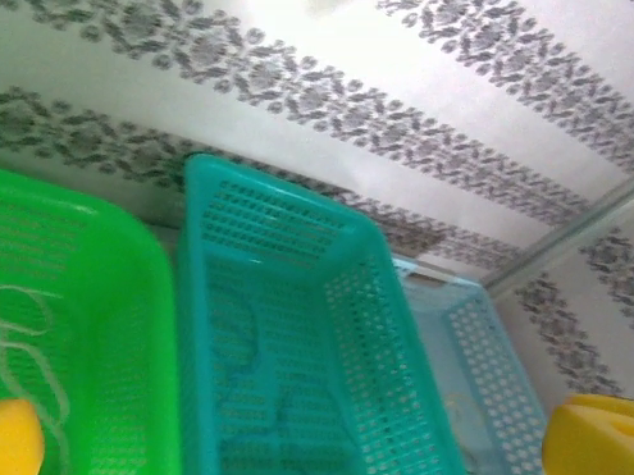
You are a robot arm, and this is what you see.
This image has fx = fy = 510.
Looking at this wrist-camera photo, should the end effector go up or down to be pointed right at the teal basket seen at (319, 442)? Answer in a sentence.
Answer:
In the wrist camera image, pointing straight at the teal basket seen at (319, 442) requires the gripper to move down.
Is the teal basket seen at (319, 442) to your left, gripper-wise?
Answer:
no
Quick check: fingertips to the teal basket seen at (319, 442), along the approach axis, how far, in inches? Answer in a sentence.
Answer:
In the gripper's forward direction, the gap from the tips to the teal basket seen at (319, 442) measures 11.7 in.
